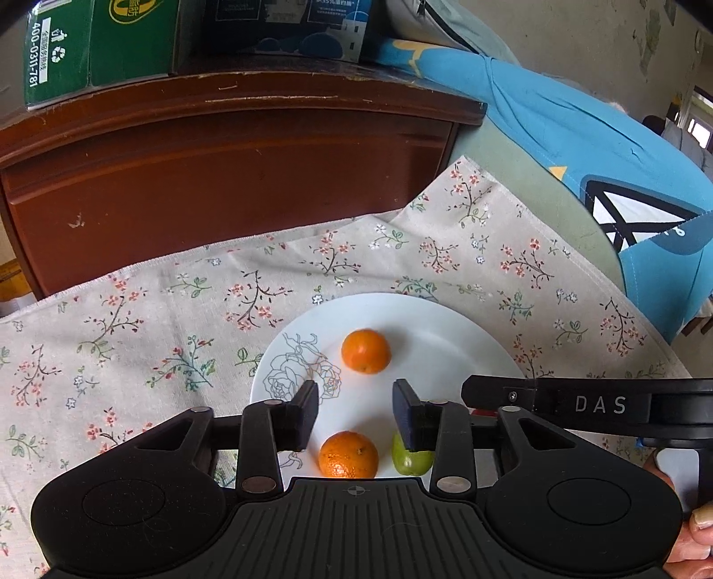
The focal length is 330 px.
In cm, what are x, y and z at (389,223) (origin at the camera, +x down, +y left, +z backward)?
(-9.3, -3.6, -35.9)

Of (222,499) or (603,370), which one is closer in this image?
(222,499)

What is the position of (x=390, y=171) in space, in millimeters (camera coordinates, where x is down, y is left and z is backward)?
(-143, -35, -328)

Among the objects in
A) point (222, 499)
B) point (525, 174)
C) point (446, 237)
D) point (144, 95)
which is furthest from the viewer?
point (446, 237)

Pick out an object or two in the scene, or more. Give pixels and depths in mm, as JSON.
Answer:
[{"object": "green fruit", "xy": [408, 461], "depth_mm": 175}, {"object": "orange", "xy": [366, 351], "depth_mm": 224}, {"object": "brown wooden cabinet", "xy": [223, 169], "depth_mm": 235}, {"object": "white plate", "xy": [446, 330], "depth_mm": 270}, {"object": "blue cushion", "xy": [602, 147], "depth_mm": 211}]

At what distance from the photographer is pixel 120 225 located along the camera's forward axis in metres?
0.21

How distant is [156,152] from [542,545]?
28.2 cm

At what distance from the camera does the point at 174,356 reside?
21.1 cm

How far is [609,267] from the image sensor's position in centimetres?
23.6

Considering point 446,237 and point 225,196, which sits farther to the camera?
point 446,237

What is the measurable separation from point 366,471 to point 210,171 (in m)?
0.24

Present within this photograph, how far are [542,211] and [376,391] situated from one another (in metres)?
0.24

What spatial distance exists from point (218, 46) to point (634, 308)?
1.931 ft

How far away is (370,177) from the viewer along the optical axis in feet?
1.06

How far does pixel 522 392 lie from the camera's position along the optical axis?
0.14 metres

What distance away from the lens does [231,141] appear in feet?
0.72

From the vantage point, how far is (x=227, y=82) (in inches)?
6.78

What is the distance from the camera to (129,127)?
16.4cm
